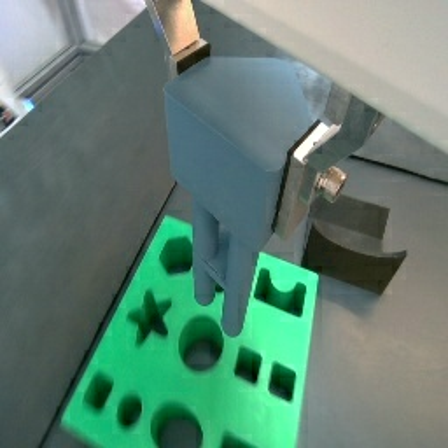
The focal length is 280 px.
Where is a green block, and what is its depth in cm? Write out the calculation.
Position in the image: (119, 357)
Edge pixels: (110, 323), (302, 398)
Span in the image = √((302 − 110)² + (398 − 323)²) = 206 px
Physical span ≈ 23.1 cm
Depth = focal length × physical span ÷ span in the image = 280 × 23.1 ÷ 206 = 31.4 cm
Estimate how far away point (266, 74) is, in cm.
14.3
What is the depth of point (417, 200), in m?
0.493
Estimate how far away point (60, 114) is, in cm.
37.4
